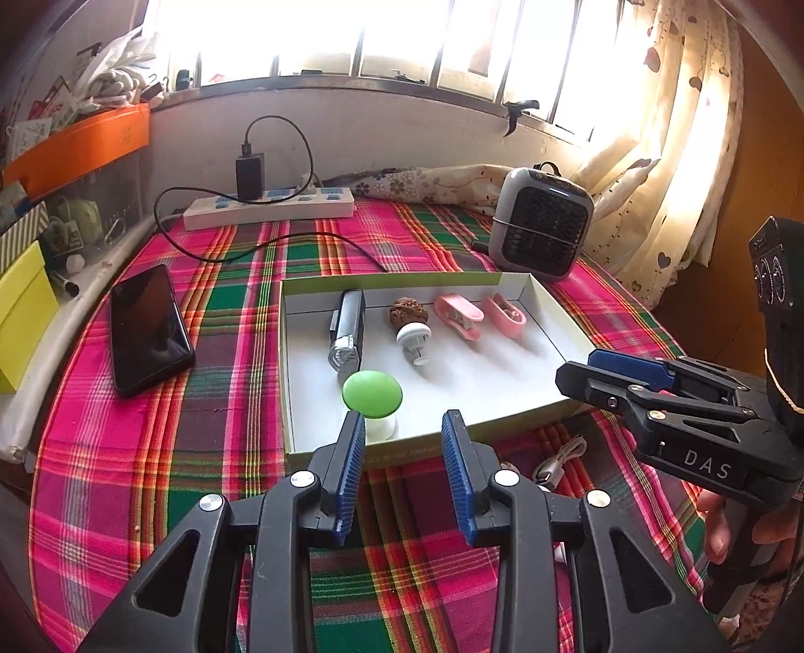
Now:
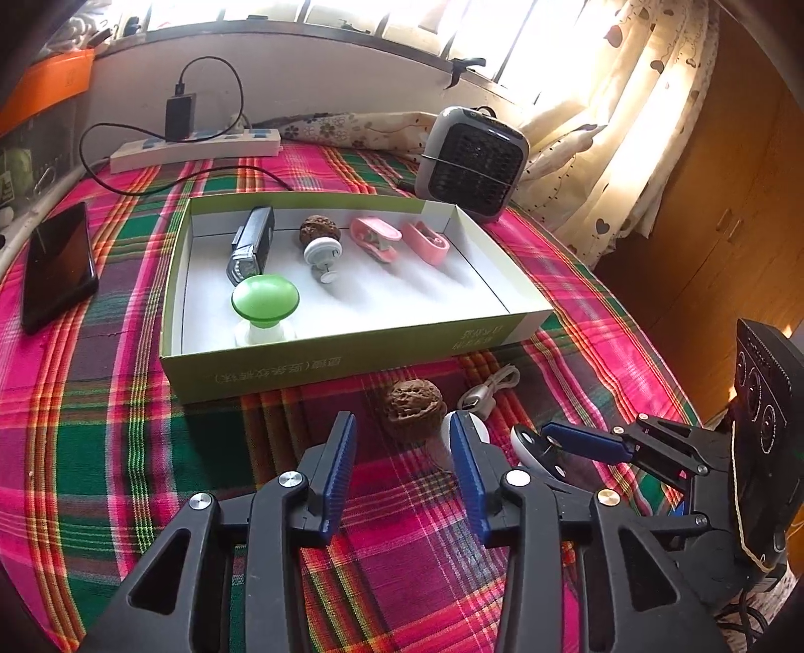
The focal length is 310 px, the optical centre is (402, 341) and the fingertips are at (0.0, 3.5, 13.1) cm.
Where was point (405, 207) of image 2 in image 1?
[483, 280]
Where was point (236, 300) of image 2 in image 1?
[346, 397]
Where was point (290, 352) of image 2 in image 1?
[399, 446]
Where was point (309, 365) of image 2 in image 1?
[412, 452]
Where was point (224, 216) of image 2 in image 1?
[315, 297]
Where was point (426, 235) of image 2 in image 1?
[504, 308]
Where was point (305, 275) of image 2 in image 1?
[398, 357]
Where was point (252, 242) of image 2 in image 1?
[351, 333]
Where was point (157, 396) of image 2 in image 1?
[272, 472]
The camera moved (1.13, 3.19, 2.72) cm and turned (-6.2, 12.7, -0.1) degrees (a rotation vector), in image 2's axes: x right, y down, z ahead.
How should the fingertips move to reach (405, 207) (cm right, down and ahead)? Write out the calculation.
Match in image 1: (483, 280)
Lens distortion: too large to triangulate
Depth ≈ 25.8 cm
Right of the camera ≈ 0.3 cm
Down from the camera ≈ -11.9 cm
Offset = (right, down, depth) - fingertips = (0.3, -11.9, 25.8) - (0.0, 3.5, 13.1) = (0.3, -15.4, 12.7) cm
If I closed now, would that point be between the fingertips? no
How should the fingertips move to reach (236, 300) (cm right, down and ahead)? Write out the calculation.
Match in image 1: (346, 397)
Lens distortion: too large to triangulate
Depth ≈ 12.7 cm
Right of the camera ≈ -7.6 cm
Down from the camera ≈ -1.9 cm
Offset = (right, down, depth) - fingertips = (-7.6, -1.9, 12.7) - (0.0, 3.5, 13.1) = (-7.6, -5.4, -0.4) cm
If I closed now, would that point be between the fingertips? no
